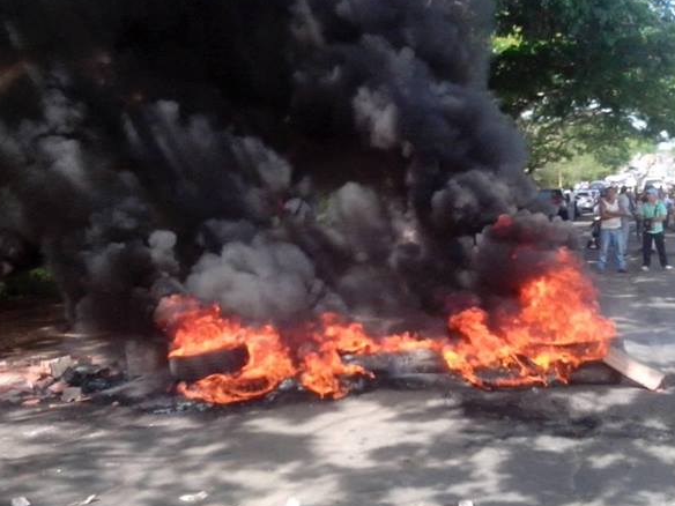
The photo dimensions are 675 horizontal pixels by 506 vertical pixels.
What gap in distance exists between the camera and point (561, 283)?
799 centimetres

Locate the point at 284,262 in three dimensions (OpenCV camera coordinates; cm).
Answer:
(-45, 8, 856)

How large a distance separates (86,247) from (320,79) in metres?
2.75

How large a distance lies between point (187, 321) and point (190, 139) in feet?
7.25

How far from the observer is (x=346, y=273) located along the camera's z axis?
9.11 m

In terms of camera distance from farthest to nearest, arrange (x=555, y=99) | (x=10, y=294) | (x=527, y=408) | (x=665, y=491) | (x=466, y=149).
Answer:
(x=555, y=99), (x=10, y=294), (x=466, y=149), (x=527, y=408), (x=665, y=491)

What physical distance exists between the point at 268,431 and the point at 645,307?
7.12m

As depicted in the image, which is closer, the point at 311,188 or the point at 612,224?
the point at 311,188

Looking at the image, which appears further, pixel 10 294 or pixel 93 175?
pixel 10 294

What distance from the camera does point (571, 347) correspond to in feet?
25.1

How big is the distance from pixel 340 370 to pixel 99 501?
2.94 m

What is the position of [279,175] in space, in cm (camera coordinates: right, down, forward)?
(-57, -77, 979)

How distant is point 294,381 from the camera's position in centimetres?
800

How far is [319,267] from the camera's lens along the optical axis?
9071 mm

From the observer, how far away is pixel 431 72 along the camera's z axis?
9.55 meters

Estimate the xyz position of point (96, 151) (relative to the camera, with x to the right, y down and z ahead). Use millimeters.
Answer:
(-2414, -1016, 10074)

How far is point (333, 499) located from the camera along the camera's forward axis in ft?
17.2

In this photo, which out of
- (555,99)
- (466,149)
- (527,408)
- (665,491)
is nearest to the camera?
(665,491)

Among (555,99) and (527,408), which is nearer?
(527,408)

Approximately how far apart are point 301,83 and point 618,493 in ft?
19.2

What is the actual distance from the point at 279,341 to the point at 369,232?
157 cm

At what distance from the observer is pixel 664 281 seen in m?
15.4

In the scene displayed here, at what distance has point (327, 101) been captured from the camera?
379 inches
